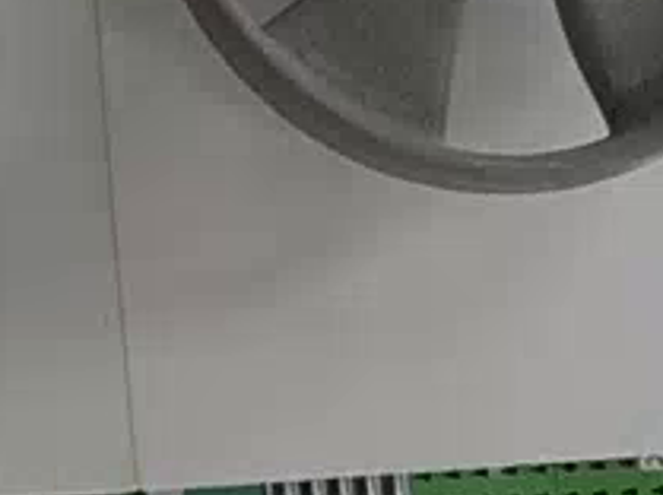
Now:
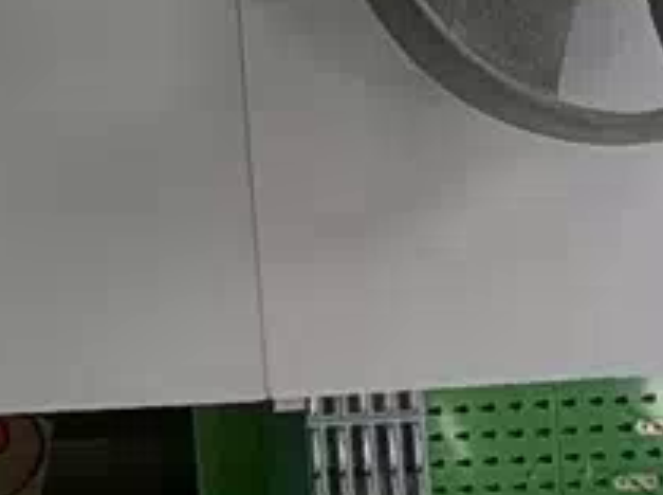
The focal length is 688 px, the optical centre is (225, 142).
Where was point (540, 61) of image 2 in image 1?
[421, 93]
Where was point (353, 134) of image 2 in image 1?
[232, 177]
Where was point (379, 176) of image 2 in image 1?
[263, 225]
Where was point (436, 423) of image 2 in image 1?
hidden
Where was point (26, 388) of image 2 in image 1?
out of view
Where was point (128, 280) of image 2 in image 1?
out of view
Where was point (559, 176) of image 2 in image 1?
[478, 220]
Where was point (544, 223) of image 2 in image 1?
[461, 278]
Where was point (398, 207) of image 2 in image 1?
[286, 263]
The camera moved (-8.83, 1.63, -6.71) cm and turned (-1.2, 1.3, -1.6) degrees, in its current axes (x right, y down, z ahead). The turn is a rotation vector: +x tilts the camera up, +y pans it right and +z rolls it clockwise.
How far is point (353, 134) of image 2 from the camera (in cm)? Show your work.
Same point in image 1: (232, 177)
Lens distortion: small
Without the rotation = (232, 177) rotated by (1.2, -1.3, 1.6) degrees = (216, 163)
Parallax in x = 216 - 353 = -137 px
Pixels from centre = 216 - 225 = -9 px
Depth = (focal length * move right - pixels from centre * move ahead) / parallax = (688 * (-8.83) - (-9) * (-6.71)) / (-137) = (-6075.04 - 60.39) / (-137) = -6135.43 / (-137) = 44.8 cm
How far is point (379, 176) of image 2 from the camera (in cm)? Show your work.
Same point in image 1: (263, 225)
Lens distortion: small
Without the rotation = (263, 225) rotated by (1.2, -1.3, 1.6) degrees = (245, 211)
Parallax in x = 245 - 379 = -134 px
Pixels from centre = 245 - 225 = 20 px
Depth = (focal length * move right - pixels from centre * move ahead) / parallax = (688 * (-8.83) - 20 * (-6.71)) / (-134) = (-6075.04 - (-134.2)) / (-134) = -5940.84 / (-134) = 44.3 cm
